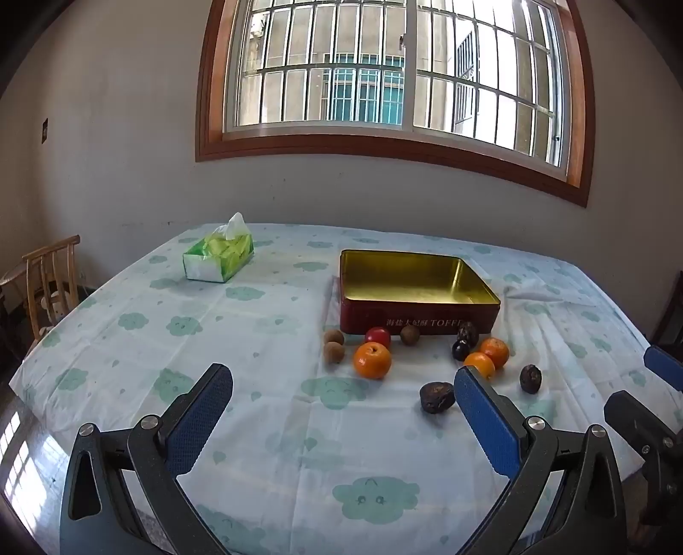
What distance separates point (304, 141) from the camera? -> Roughly 746 mm
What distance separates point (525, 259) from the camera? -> Roughly 663 mm
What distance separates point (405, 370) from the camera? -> Roughly 289 mm
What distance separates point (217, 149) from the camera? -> Roughly 774 mm
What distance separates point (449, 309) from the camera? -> Roughly 329 mm
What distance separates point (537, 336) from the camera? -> Roughly 341 mm
